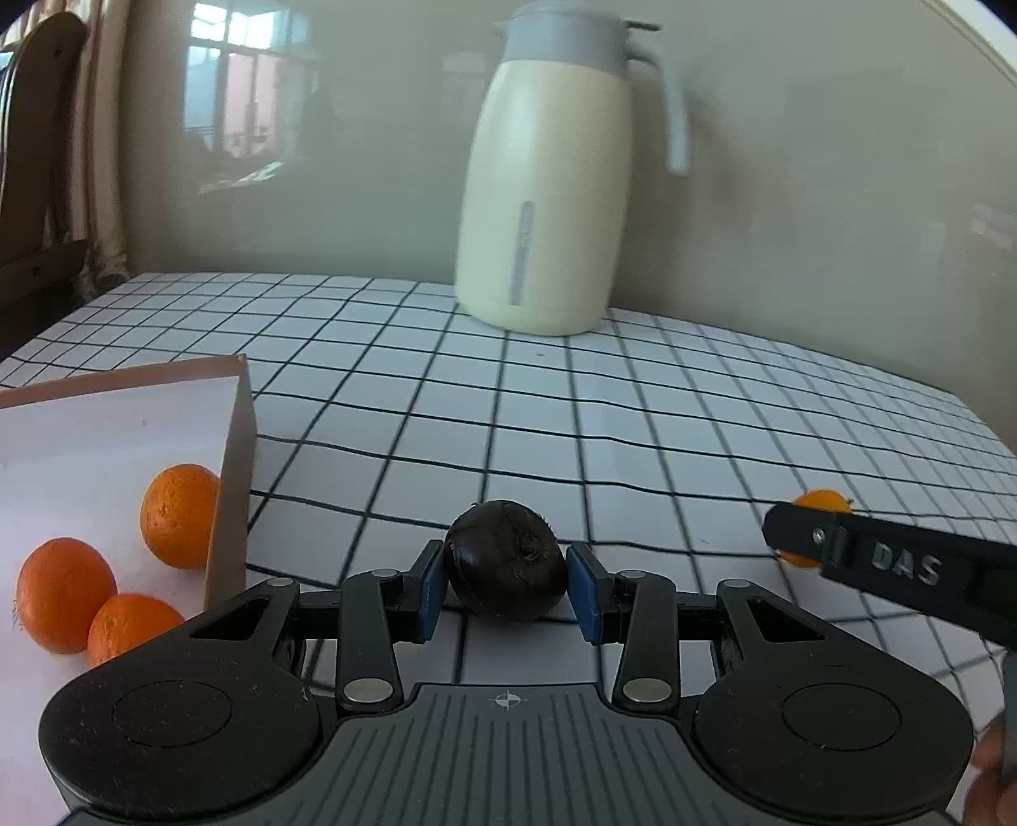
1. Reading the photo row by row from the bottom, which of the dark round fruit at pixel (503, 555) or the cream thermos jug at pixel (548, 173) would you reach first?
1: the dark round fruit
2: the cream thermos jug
1
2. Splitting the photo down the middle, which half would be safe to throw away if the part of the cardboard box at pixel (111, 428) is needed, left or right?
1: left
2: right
2
